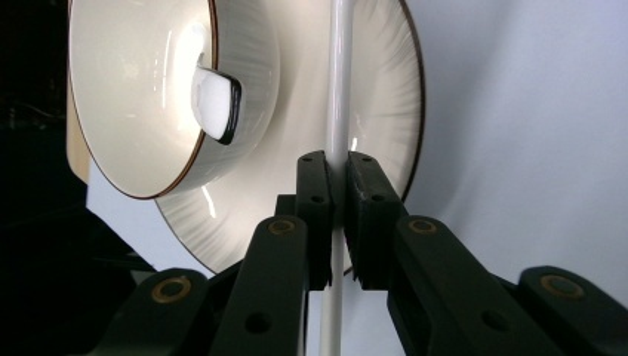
Prompt: what depth is the spot at (110, 49) at
No need to be exact. Use a full sentence.
Response: The distance between the camera and the spot at (110, 49) comes out to 17 centimetres.

Prompt: is there a saucer here
Response: yes

Prompt: If you measured from the camera, would the spot at (64, 245) or the spot at (42, 77) be closer? Use a full sentence.
Response: Between the spot at (64, 245) and the spot at (42, 77), the one more in the foreground is the spot at (64, 245).

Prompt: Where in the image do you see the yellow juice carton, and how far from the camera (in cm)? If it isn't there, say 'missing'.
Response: missing

